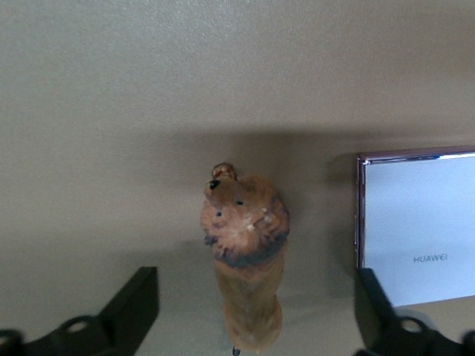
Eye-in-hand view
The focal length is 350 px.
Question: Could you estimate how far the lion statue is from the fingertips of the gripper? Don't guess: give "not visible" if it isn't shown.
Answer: About 1.3 cm straight-line.

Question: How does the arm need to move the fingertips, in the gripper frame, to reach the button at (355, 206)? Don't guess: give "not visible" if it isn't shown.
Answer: not visible

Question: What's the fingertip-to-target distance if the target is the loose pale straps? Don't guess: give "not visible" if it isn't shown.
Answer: not visible

